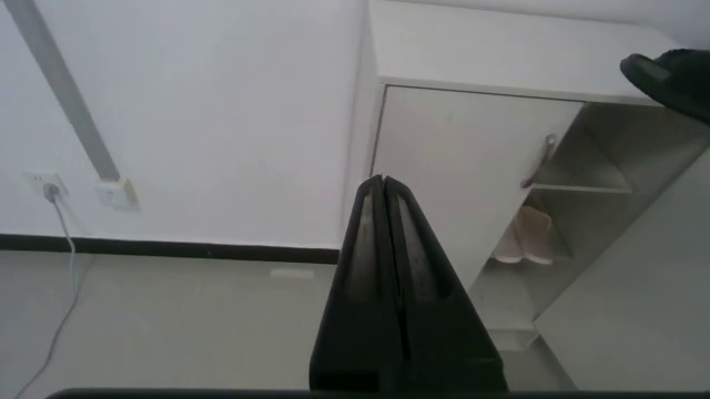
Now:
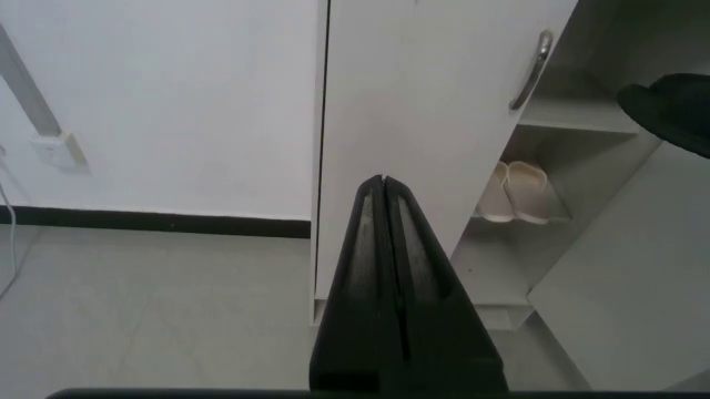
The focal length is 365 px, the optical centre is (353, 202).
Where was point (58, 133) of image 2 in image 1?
[117, 179]
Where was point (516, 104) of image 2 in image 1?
[527, 184]
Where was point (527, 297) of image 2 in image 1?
[533, 323]
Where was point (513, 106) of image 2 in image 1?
[524, 186]
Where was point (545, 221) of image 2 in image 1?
[550, 261]
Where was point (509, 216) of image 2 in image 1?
[518, 257]
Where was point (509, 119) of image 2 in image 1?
[521, 192]
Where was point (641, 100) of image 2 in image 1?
moved
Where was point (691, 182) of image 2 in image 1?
[675, 243]
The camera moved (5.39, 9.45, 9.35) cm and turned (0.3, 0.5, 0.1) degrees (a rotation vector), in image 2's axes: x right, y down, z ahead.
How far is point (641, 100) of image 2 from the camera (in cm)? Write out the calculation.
Match in image 1: it moved, so can't triangulate
Depth ≈ 28.4 cm
